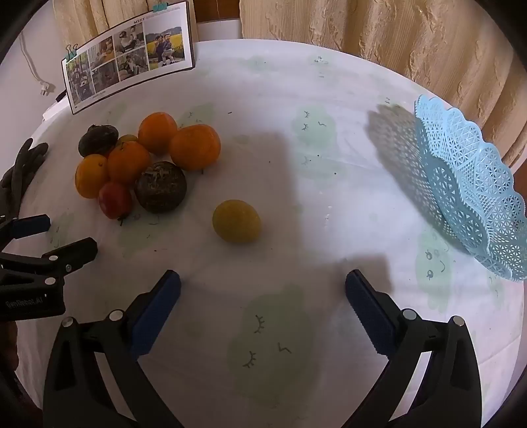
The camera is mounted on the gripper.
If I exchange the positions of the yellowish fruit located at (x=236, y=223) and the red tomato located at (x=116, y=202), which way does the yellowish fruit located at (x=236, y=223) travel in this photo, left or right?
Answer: Left
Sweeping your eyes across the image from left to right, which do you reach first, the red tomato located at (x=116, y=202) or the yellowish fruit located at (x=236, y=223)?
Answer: The red tomato
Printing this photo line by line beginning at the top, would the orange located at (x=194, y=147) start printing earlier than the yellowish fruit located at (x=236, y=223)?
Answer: Yes
